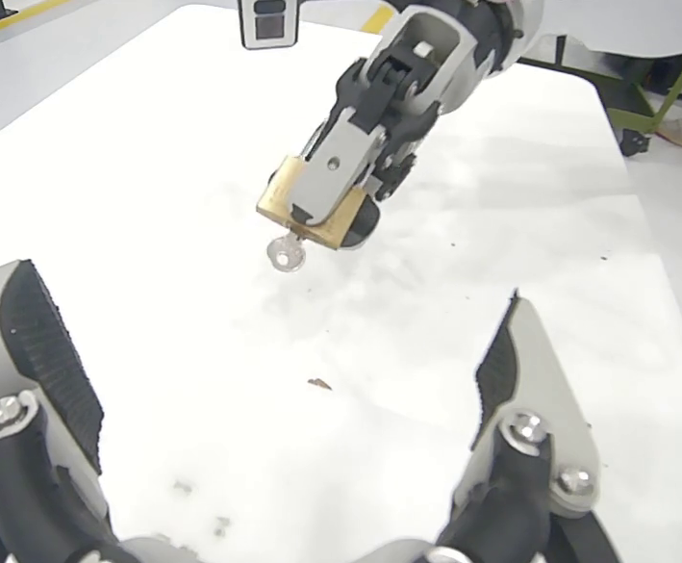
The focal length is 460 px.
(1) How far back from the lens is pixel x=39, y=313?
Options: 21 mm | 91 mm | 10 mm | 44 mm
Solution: 91 mm
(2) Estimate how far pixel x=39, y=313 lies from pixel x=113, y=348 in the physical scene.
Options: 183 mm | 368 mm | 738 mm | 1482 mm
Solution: 183 mm
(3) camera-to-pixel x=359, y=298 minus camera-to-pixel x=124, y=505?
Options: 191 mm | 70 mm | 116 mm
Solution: 116 mm
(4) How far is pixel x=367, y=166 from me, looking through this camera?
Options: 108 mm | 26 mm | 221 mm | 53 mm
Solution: 221 mm
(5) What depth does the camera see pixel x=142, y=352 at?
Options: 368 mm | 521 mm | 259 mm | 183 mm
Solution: 259 mm
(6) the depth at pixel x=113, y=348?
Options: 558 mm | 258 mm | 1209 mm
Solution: 258 mm
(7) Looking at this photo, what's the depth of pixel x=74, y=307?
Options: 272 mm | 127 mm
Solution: 272 mm
